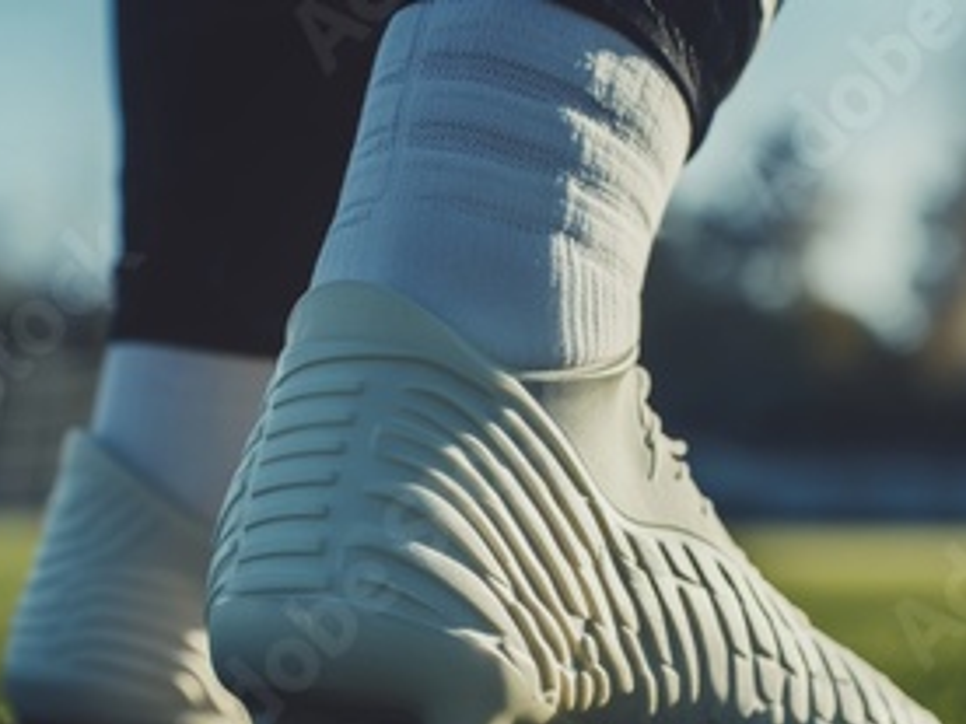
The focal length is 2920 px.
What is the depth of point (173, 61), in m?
1.010
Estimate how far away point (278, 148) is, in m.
1.009
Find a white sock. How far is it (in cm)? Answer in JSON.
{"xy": [180, 417], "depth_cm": 101.6}
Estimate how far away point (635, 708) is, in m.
0.962
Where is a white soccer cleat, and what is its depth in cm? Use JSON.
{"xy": [516, 585], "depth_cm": 95.0}
